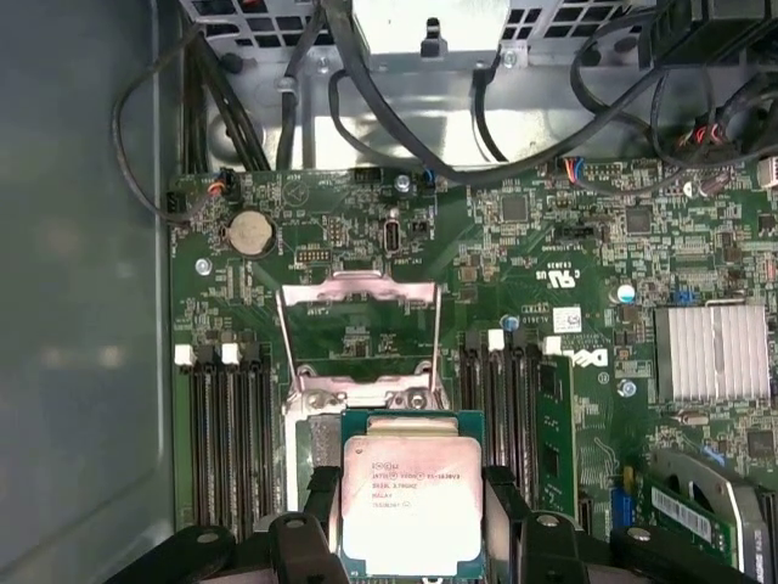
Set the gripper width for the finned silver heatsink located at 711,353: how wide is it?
Something like 4.7 centimetres.
